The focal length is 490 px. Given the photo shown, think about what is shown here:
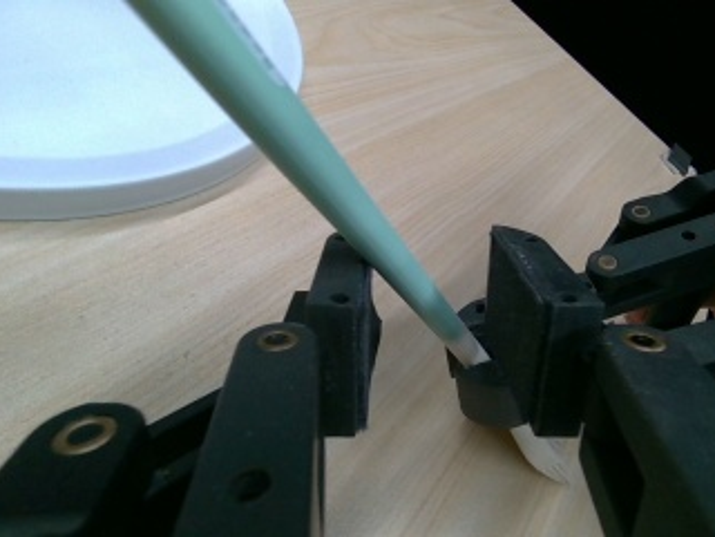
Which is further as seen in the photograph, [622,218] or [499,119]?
[499,119]

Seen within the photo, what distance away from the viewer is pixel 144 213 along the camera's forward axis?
0.502 feet

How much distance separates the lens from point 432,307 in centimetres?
9.4

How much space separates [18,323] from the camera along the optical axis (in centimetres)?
12.3

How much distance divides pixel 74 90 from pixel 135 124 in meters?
0.019

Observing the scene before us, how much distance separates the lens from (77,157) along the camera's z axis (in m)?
0.142

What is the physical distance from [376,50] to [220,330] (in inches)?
7.79

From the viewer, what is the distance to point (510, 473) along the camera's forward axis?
6.12 inches

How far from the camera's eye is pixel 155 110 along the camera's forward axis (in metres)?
0.165

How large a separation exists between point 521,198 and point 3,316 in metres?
0.221

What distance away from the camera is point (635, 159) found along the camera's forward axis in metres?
0.360

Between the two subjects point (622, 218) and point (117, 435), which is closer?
point (117, 435)

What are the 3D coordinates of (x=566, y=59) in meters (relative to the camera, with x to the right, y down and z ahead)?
(0.187, -0.187, 0.417)

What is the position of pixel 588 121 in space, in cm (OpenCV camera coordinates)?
(17.8, -11.3, 35.8)

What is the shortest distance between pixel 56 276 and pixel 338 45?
0.186m

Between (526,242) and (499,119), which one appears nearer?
(526,242)

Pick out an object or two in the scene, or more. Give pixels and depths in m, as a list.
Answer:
- mint-green pastry brush (296,139): 0.063 m
- white bristles (544,453): 0.154 m

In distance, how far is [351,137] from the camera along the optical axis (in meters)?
0.219
